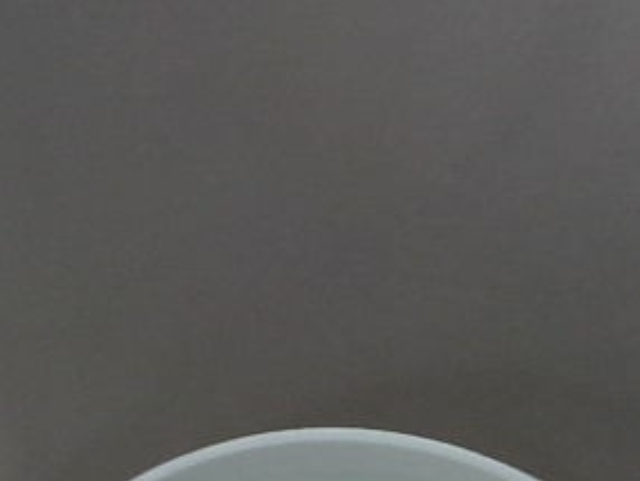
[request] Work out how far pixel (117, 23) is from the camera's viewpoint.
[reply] 29.2 centimetres
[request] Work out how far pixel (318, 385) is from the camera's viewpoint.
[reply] 26.7 centimetres
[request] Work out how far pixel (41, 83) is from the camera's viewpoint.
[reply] 29.2 centimetres
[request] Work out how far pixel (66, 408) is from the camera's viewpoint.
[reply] 27.5 centimetres
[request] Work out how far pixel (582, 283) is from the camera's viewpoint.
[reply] 26.2 centimetres
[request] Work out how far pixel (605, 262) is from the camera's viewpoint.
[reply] 26.2 centimetres
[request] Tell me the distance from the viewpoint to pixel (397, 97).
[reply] 27.7 centimetres
